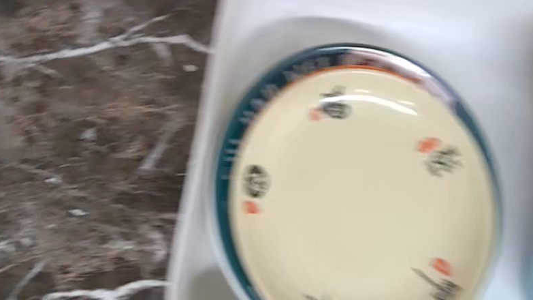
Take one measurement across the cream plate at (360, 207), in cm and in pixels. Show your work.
True size: about 16.5 cm
Edges: (215, 211), (494, 190)
Size in the image = sqrt((494 - 215)^2 + (211 - 190)^2) = 280 px
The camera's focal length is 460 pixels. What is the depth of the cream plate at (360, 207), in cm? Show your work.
Distance = focal length * true size / size in the image = 460 * 16.5 / 280 = 27.1 cm
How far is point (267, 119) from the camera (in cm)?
27.6
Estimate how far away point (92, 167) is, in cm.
31.6
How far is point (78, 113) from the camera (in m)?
0.324
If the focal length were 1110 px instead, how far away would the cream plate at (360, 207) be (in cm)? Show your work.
Distance = focal length * true size / size in the image = 1110 * 16.5 / 280 = 65.4 cm
